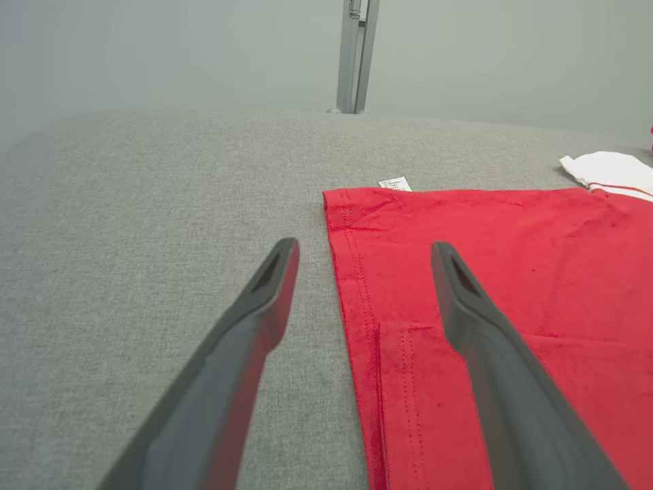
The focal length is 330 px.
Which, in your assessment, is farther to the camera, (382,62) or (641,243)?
(382,62)

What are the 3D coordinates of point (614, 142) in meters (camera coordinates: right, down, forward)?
(0.409, -0.145, 0.421)

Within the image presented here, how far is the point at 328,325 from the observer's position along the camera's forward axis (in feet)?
0.631

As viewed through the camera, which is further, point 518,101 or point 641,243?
point 518,101

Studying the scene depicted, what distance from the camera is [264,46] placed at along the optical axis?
60.0 centimetres

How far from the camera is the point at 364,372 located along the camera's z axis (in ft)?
0.567

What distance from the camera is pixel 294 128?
13.96 inches

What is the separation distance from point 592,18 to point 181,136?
0.796m

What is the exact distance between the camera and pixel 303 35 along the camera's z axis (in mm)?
591

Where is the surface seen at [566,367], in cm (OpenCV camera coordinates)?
(13.7, 7.0, 17.7)

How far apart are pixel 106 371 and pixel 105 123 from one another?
28.9cm

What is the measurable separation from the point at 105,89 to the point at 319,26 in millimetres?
419

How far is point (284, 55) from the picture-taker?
613 millimetres

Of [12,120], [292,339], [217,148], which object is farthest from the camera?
[12,120]

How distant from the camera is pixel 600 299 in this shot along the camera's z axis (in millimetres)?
211

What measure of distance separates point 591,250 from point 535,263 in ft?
0.193

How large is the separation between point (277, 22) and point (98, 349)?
0.602m

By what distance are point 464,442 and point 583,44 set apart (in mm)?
831

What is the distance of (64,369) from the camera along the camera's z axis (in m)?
0.171

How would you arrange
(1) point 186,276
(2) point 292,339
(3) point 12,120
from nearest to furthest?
(2) point 292,339
(1) point 186,276
(3) point 12,120

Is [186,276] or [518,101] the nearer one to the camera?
[186,276]

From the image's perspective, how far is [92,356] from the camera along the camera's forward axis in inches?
6.91

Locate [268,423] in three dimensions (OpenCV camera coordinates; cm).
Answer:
(-2.7, 8.4, 16.0)
